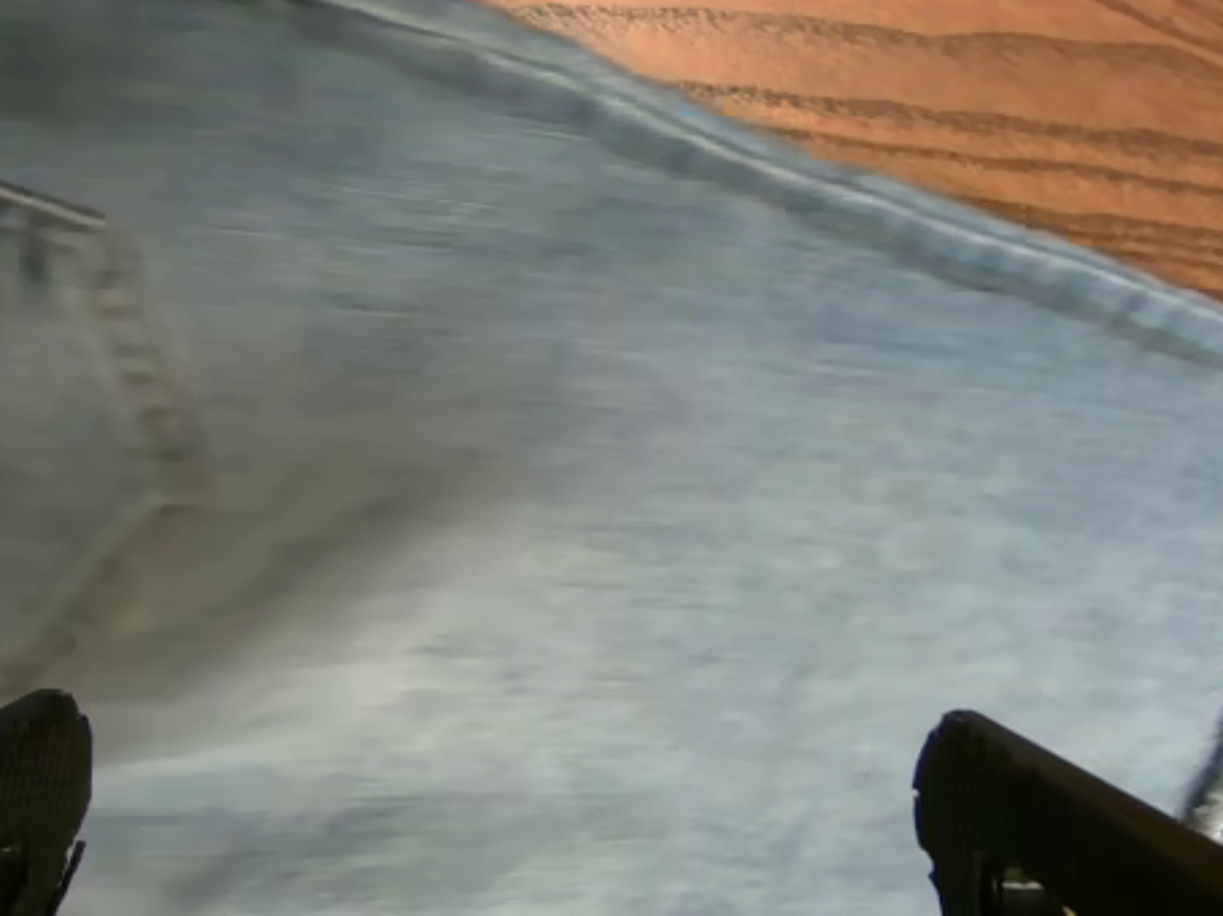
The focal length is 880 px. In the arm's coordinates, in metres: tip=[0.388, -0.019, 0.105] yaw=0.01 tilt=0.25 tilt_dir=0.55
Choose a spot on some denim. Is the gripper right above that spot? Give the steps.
Denim: pixel (301, 379)
Where the gripper would land: (399, 422)
Gap right in the image ≈ -0.022 m
Gap up in the image ≈ 0.011 m
Image right, in the arm's axes = (cos(yaw), sin(yaw)) = (cos(0.01), sin(0.01)) = (1.000, 0.010)
Image up, in the arm's axes = (-sin(yaw), cos(yaw)) = (-0.010, 1.000)
Move = gap right * image right + gap up * image up = -0.022 * (1.000, 0.010) + 0.011 * (-0.010, 1.000) = (-0.022, 0.011) m
Target = tip + move = (0.388, -0.019) + (-0.022, 0.011) = (0.366, -0.008) m
Length of the move = sqrt((-0.022)^2 + 0.011^2) = 0.025 m
Lined up (within 0.02 m)? 0.025 >= 0.02, so no
